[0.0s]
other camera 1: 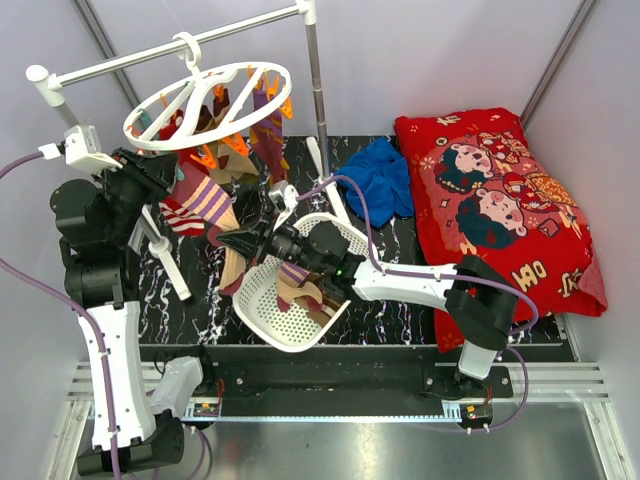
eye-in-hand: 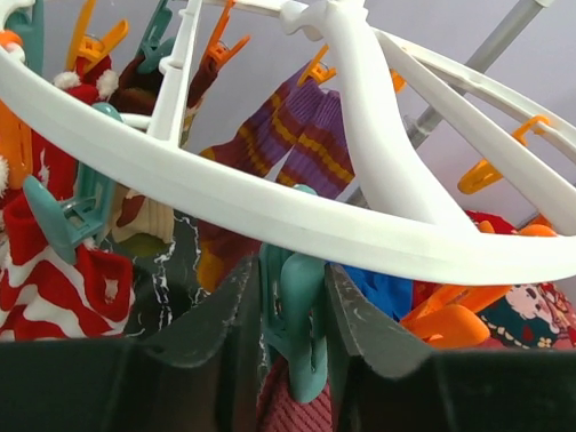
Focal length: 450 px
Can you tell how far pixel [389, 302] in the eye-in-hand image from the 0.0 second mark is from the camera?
30 in
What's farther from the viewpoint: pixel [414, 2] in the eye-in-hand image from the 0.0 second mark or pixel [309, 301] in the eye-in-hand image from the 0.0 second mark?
pixel [414, 2] in the eye-in-hand image from the 0.0 second mark
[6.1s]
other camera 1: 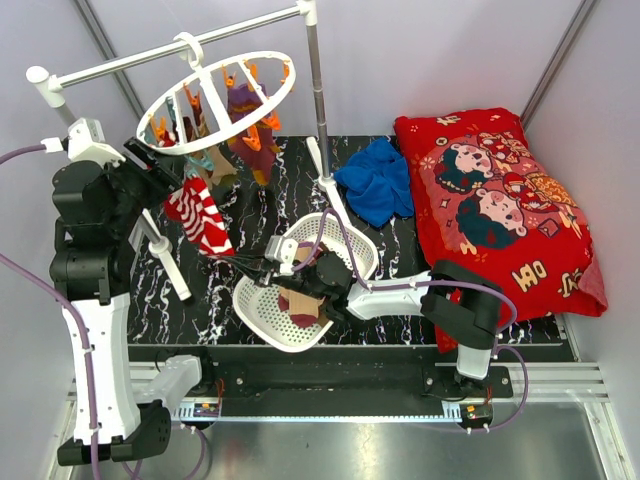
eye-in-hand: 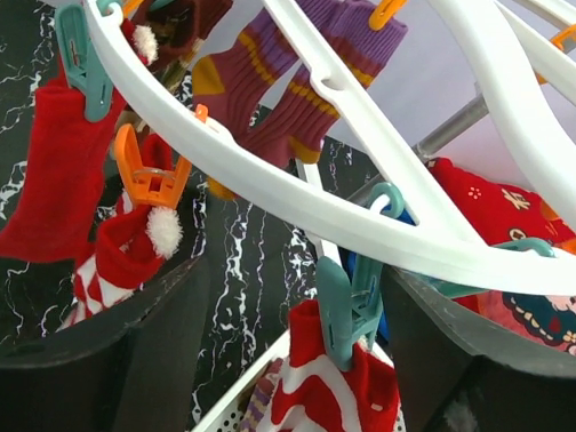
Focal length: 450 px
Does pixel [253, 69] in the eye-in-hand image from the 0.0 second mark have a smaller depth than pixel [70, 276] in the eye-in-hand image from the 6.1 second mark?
no
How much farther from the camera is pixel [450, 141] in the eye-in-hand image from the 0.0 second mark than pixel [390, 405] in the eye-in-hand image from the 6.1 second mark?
26 in
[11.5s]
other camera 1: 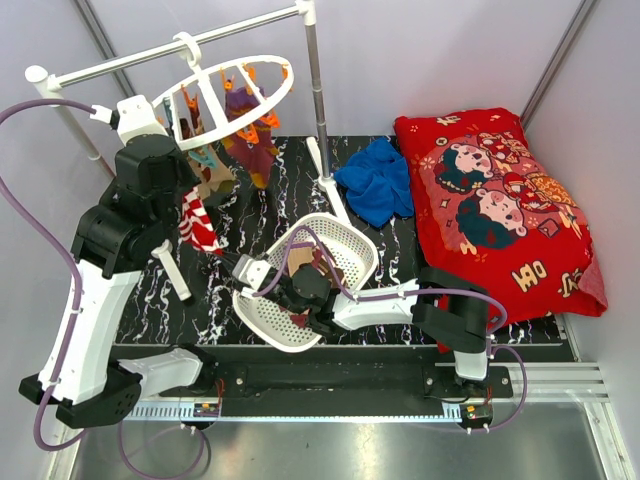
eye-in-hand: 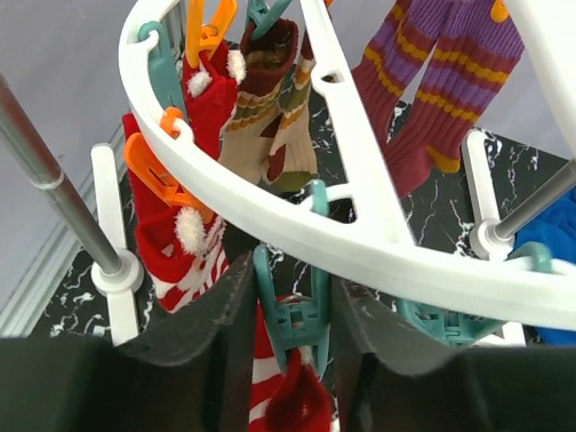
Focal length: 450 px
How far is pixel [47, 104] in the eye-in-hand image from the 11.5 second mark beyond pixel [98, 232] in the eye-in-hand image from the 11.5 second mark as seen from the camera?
3 in
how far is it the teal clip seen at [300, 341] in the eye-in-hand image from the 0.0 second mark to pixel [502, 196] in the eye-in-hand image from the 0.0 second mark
37 in
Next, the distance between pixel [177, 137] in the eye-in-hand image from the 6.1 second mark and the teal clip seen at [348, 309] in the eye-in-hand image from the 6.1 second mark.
3 in
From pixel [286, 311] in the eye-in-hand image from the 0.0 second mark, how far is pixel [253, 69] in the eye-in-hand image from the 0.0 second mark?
23 in
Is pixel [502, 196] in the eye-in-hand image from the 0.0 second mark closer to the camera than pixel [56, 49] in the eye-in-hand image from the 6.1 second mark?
no
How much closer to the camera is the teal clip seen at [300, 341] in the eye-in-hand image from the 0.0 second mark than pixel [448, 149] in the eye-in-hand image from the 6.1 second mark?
28 in
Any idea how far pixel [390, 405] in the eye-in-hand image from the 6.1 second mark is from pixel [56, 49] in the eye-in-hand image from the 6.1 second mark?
26 in
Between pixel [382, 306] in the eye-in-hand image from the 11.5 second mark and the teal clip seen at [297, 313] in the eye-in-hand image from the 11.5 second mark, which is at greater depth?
the teal clip seen at [297, 313] in the eye-in-hand image from the 11.5 second mark
